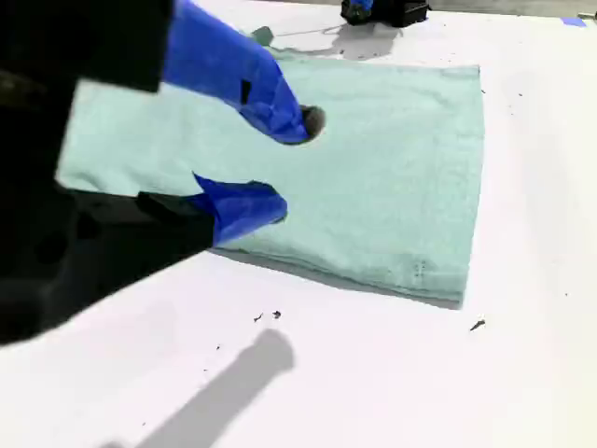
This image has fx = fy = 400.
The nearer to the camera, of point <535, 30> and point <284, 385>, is point <284, 385>.
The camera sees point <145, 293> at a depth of 16.6 cm.
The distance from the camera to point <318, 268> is 17.7 cm.
